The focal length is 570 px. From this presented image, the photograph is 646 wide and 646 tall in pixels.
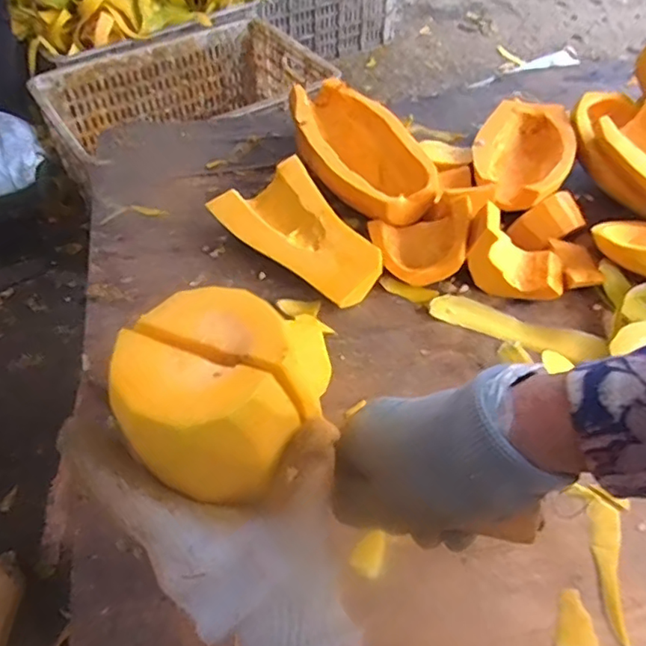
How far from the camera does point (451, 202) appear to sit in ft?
1.98

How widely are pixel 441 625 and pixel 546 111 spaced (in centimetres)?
63.1

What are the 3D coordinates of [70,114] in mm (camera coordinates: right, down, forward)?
(-523, -433, 1191)

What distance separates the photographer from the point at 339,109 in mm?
755

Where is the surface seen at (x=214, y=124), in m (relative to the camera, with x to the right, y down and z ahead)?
(-0.151, -0.278, 0.804)

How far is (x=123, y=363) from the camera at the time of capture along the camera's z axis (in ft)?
0.88

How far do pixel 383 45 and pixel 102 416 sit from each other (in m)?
1.82

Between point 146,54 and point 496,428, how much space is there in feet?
4.01

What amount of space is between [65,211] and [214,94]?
43.9 cm

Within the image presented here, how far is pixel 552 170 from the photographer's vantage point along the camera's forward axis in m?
0.66

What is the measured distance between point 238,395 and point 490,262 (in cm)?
41.8

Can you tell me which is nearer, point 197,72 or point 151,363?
point 151,363

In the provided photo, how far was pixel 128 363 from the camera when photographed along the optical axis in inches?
10.51

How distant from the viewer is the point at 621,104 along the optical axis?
2.344ft

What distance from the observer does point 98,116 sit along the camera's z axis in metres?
1.23

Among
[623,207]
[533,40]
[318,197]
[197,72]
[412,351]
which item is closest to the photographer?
[412,351]

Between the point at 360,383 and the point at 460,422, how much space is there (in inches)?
11.54

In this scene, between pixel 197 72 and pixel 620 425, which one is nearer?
pixel 620 425

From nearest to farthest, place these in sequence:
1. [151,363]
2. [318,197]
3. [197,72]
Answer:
[151,363] < [318,197] < [197,72]

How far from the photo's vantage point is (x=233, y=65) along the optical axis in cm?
133.2

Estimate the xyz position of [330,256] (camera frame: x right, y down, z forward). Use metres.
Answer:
(0.007, -0.070, 0.599)

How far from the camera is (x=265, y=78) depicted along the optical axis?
1.37 m

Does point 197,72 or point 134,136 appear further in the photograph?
point 197,72
